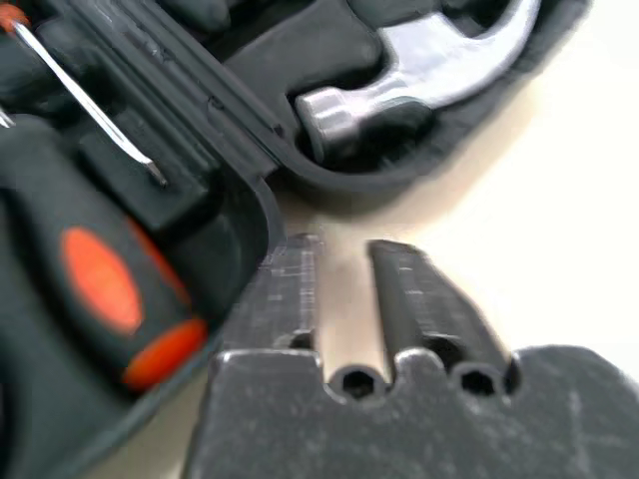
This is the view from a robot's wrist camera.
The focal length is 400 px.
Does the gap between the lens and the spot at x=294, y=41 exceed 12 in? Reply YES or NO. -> NO
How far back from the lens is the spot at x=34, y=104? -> 12.6 cm
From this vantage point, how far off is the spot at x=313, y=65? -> 13.2 cm
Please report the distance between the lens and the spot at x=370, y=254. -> 11.0 cm
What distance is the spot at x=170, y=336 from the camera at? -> 10.4 cm
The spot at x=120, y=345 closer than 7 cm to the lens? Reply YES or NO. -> NO
